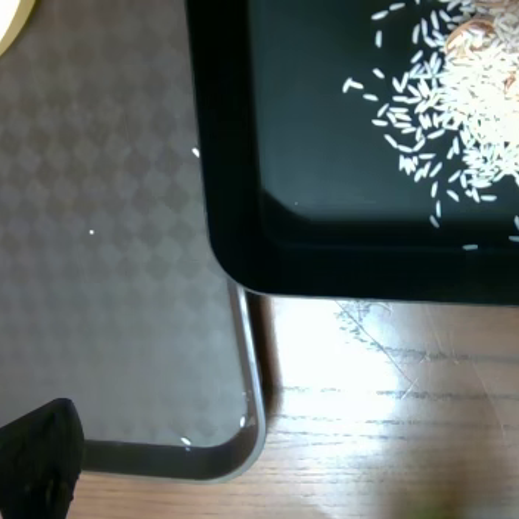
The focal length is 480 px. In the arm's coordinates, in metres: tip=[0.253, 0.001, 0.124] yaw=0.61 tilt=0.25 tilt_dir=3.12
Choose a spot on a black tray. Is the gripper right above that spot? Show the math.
Black tray: at (323, 233)
Spot straight below the gripper: (366, 263)
Error right in the image ≈ -0.022 m
Error up in the image ≈ 0.010 m
Image right, in the arm's axes = (cos(yaw), sin(yaw)) = (cos(0.61), sin(0.61)) = (0.820, 0.573)
Image up, in the arm's axes = (-sin(yaw), cos(yaw)) = (-0.573, 0.820)
Move = error right × image right + error up × image up = -0.022 × (0.820, 0.573) + 0.010 × (-0.573, 0.820) = (-0.024, -0.004) m
New position = tip + move = (0.253, 0.001) + (-0.024, -0.004) = (0.229, -0.003) m
Length of the move = √((-0.024)² + (-0.004)²) = 0.024 m
Lined up (within 0.02 m)? 0.024 ≥ 0.02, so no
